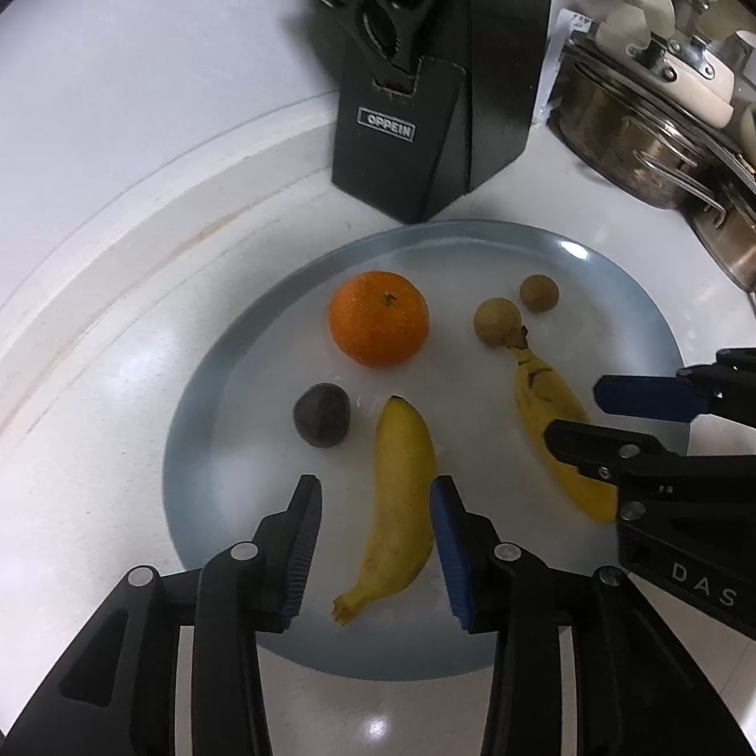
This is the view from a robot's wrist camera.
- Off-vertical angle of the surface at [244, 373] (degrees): 58 deg
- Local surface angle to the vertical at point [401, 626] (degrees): 70 deg
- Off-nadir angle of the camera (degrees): 23 deg
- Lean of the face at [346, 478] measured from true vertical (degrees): 89 deg
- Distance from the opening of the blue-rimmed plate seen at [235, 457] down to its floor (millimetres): 20mm
